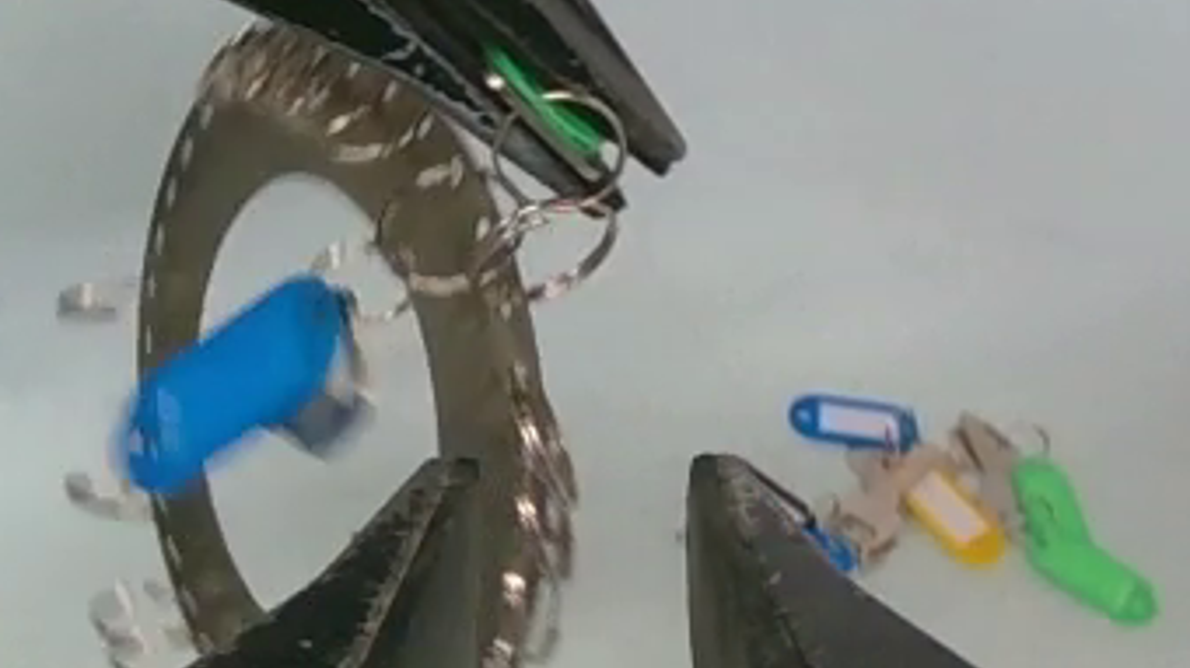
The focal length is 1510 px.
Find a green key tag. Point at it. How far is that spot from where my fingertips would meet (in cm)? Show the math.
Where the fingertips would meet: pixel (584, 491), depth ≈ 14.9 cm
Green key tag: pixel (1076, 564), depth ≈ 52.8 cm
Ahead = object depth - fingertip depth = 52.8 - 14.9 = 37.9 cm
Right of the fingertips ≈ 17.1 cm
Down from the fingertips ≈ 7.0 cm
Total distance = sqrt(ahead^2 + right^2 + down^2) = sqrt(37.9^2 + 17.1^2 + 7.0^2) = 42.2 cm
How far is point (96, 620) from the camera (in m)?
0.471
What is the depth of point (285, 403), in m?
0.233
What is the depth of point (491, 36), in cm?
19.1
